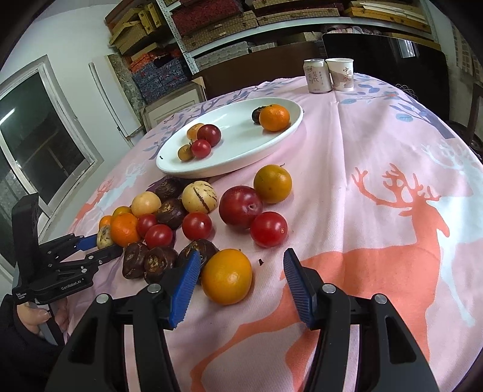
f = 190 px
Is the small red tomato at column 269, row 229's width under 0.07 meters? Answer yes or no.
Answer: Yes
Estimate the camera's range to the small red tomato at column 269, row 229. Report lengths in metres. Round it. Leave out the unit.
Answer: 0.14
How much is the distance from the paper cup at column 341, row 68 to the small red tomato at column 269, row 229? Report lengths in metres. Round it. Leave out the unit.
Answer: 0.43
